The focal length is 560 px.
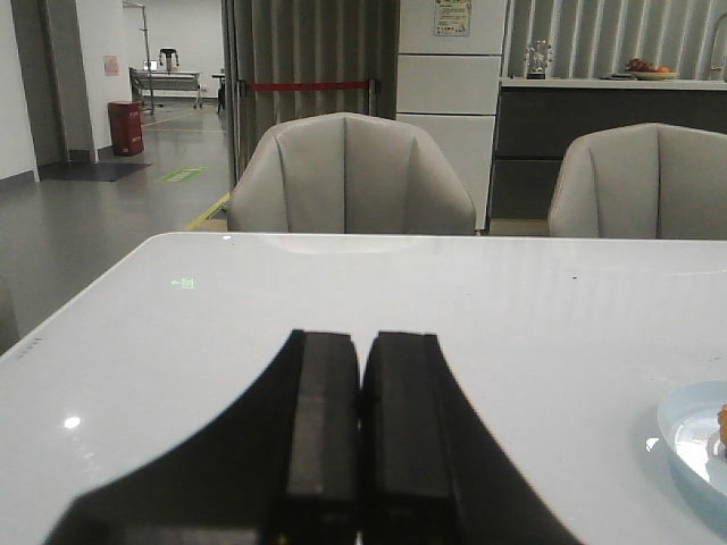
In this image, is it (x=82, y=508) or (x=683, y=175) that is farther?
(x=683, y=175)

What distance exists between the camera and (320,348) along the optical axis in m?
0.108

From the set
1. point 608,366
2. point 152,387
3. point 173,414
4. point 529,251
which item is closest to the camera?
point 173,414

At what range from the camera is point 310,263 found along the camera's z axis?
0.784 m

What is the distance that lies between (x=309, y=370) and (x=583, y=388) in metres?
0.449

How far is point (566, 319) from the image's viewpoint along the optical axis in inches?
24.52

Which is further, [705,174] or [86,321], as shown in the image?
[705,174]

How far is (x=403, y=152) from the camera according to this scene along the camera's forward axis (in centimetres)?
116.3

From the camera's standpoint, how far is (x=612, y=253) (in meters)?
0.847

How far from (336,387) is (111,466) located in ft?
1.181

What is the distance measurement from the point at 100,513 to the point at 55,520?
0.351 meters

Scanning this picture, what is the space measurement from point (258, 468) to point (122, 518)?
0.017 metres

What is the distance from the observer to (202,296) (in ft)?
2.189

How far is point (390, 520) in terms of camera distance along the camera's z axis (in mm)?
71

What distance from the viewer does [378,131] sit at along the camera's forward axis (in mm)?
1183

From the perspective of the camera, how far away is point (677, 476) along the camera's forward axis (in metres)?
0.382

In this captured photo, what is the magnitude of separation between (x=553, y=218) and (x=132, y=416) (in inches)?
30.99

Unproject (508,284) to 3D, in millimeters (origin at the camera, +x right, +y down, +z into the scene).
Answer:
(186, 48, 720)

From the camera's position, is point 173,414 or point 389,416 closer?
point 389,416

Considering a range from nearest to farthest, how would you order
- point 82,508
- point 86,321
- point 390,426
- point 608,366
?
point 82,508 → point 390,426 → point 608,366 → point 86,321

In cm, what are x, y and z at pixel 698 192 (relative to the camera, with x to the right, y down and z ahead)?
(63.8, -10.5, 107.4)

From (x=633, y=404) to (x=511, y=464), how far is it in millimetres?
450

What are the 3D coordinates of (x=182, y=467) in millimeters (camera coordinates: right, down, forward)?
(-23, 27, 70)
